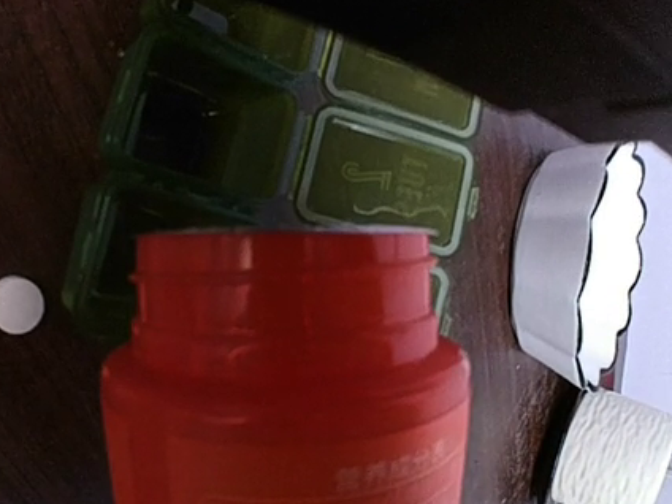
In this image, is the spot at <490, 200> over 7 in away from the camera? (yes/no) yes
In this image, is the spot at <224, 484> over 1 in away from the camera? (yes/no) yes
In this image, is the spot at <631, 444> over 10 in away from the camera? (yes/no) yes
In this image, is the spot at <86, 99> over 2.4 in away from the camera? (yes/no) yes
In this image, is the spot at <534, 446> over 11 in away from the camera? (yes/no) yes
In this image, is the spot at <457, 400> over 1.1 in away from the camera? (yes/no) yes
